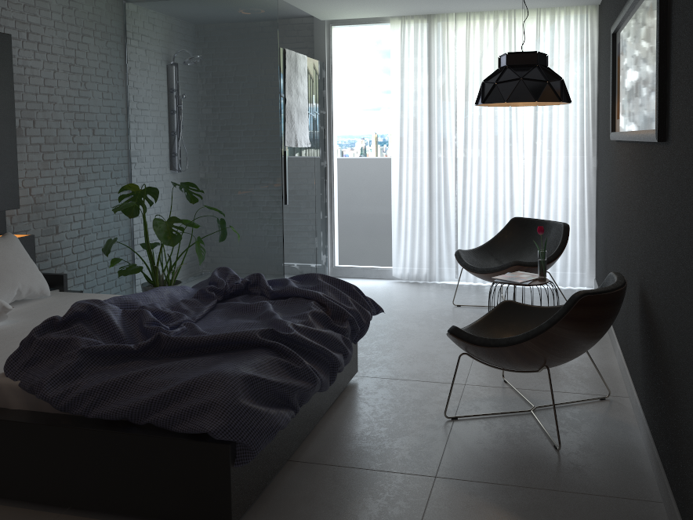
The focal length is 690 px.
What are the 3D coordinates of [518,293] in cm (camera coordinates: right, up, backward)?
(150, -29, -606)

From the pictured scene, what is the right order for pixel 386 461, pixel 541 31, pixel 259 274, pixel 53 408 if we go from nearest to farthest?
pixel 53 408, pixel 386 461, pixel 259 274, pixel 541 31

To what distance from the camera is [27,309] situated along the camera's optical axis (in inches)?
155

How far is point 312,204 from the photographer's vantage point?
637cm

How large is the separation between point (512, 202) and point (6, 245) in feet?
13.4

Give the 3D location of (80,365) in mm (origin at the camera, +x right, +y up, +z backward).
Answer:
(-1020, -401, -2738)

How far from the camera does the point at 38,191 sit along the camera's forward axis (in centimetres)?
493

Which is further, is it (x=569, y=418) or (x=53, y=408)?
(x=569, y=418)

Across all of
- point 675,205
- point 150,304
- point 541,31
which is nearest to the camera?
point 675,205

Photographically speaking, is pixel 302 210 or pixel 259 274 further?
pixel 302 210

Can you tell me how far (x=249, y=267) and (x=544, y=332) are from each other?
3263mm

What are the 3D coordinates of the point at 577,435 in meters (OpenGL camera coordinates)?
(1.05, -0.80, -3.23)

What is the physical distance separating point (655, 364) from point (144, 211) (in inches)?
146

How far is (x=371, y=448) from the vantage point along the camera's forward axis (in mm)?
3148

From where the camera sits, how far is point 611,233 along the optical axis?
4.67 m

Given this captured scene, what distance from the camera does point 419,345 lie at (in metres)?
4.63

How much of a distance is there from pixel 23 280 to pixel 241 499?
7.17 feet

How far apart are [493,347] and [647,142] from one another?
45.3 inches

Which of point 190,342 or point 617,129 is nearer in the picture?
point 190,342

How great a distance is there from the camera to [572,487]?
2.77m

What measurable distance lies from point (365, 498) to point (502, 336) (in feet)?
4.29

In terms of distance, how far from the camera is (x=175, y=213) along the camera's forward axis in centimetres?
593

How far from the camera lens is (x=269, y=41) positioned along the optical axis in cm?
544
